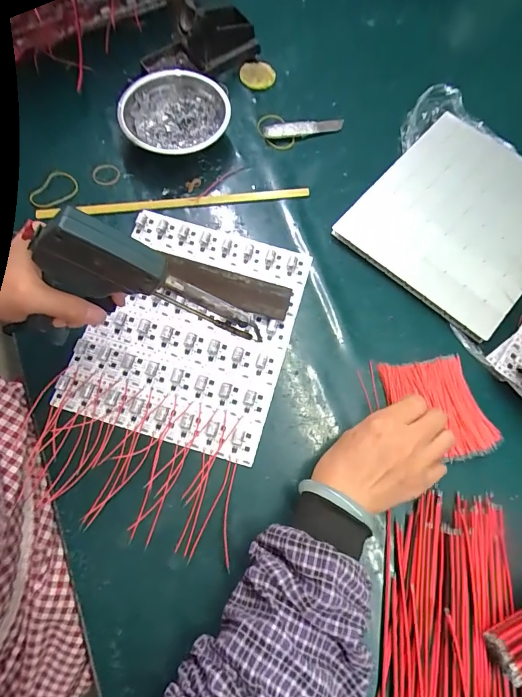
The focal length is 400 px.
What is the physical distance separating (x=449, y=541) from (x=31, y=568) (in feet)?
1.262

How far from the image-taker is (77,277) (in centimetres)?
30.8

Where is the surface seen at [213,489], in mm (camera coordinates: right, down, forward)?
(-44, 131, 373)

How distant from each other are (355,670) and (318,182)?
0.484 metres

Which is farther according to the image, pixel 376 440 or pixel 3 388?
pixel 3 388

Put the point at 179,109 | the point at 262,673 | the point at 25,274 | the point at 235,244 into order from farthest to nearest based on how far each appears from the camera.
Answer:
the point at 179,109
the point at 235,244
the point at 25,274
the point at 262,673

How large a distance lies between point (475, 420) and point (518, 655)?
0.616 feet

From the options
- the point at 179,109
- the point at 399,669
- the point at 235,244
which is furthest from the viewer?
the point at 179,109

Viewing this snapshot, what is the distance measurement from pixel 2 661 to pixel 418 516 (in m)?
0.398

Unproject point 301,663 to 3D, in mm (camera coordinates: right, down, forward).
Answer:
(26, 205, 262)

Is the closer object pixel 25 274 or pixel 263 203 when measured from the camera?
pixel 25 274

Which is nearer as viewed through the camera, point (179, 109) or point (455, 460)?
point (455, 460)

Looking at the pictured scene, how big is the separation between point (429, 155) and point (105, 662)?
1.984ft

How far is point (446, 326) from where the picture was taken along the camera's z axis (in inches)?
17.29

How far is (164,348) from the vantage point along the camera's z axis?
1.377 feet

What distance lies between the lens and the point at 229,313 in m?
0.347

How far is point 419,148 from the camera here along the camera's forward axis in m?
0.489

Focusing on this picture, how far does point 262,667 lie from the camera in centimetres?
25.2

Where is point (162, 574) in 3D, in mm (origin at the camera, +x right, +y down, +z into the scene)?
(-86, 196, 349)

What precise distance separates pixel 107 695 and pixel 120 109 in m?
0.603

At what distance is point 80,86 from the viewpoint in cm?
53.8

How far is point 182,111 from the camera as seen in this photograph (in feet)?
1.760

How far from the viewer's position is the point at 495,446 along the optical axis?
1.291 feet
